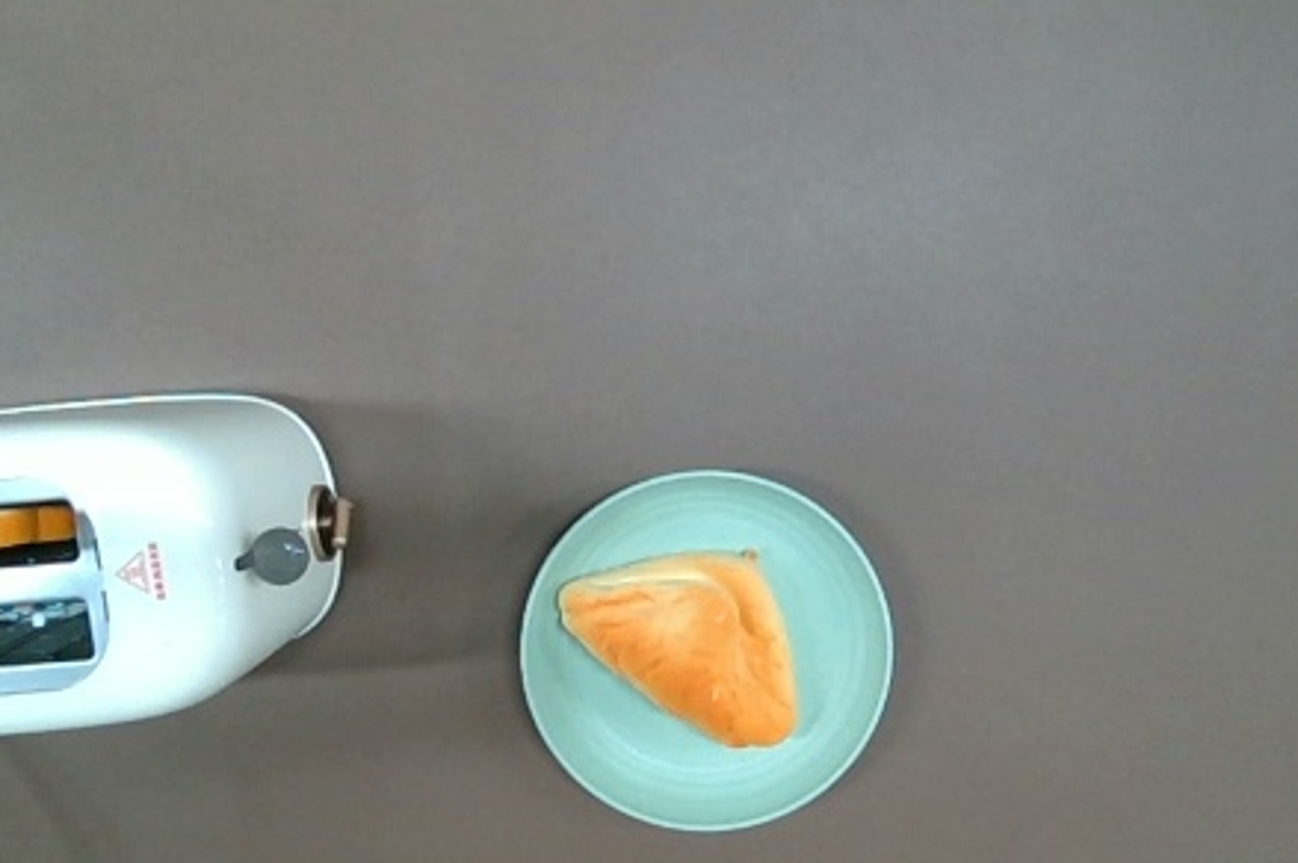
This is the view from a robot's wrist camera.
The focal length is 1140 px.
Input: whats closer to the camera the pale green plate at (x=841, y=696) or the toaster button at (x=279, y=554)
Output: the toaster button
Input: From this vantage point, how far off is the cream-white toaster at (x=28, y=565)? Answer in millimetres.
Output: 474 mm, roughly.
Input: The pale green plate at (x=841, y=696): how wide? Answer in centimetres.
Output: Just about 20 cm.
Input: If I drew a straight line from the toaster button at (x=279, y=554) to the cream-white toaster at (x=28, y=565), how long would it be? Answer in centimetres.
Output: ~10 cm
